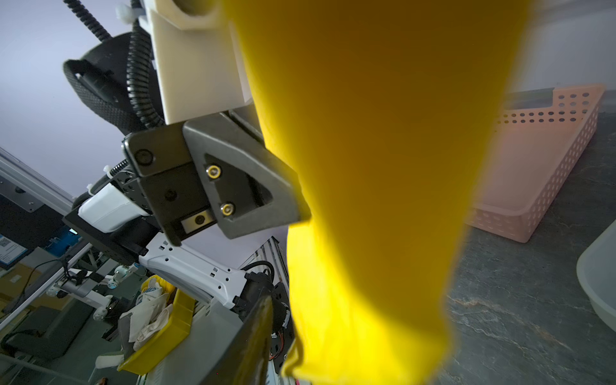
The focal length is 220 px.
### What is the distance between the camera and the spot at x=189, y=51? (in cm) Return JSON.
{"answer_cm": 10.9}

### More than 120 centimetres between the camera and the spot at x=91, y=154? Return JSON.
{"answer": false}

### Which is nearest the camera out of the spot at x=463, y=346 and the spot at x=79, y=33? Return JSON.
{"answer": "spot at x=463, y=346"}

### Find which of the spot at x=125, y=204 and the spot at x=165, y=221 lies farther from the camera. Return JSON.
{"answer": "spot at x=125, y=204"}

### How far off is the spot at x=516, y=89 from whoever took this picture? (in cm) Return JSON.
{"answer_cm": 53.5}

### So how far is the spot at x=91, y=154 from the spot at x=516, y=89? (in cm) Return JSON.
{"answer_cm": 109.8}

